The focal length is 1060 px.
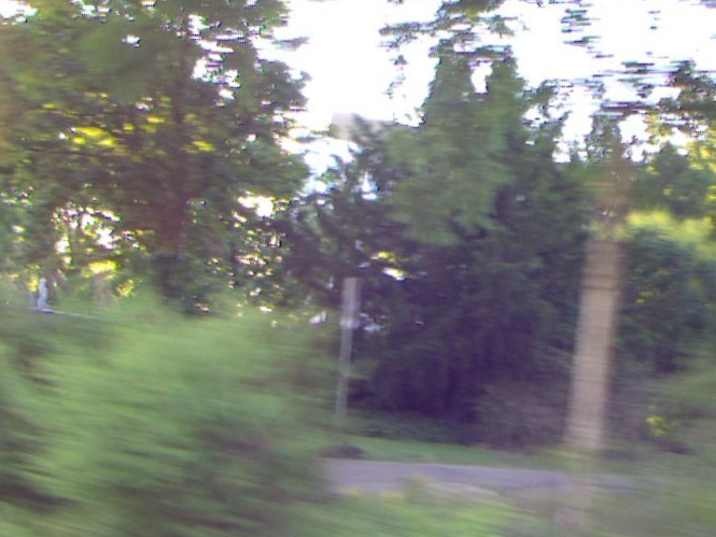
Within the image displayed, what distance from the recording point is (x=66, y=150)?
20796mm

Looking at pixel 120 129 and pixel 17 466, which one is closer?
pixel 17 466

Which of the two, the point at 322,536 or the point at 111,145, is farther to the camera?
the point at 111,145

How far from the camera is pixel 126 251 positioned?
841 inches

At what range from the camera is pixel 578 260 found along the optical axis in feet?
77.7

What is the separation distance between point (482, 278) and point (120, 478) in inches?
683

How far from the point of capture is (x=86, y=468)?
476 cm

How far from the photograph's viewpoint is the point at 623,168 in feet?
21.7

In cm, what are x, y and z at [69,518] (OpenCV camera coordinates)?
(-144, 121, 536)

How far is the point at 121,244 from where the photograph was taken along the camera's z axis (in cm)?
2215

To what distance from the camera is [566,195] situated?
82.8ft

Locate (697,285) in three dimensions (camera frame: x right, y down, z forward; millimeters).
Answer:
(8568, 408, 26281)

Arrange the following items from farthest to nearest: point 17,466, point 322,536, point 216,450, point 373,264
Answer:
1. point 373,264
2. point 17,466
3. point 322,536
4. point 216,450

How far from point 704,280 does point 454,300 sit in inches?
287

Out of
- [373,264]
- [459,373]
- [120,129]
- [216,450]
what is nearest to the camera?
[216,450]

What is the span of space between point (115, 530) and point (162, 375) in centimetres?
75

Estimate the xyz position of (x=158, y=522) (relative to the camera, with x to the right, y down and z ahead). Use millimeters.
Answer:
(-895, 1113, 4810)

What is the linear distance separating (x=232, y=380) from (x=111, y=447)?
611 mm

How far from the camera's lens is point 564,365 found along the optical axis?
23.2 m

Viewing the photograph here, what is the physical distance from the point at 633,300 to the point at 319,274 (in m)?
9.01

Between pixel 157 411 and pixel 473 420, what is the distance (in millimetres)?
23260

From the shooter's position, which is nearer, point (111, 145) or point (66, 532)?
point (66, 532)

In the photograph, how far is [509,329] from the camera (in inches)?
895
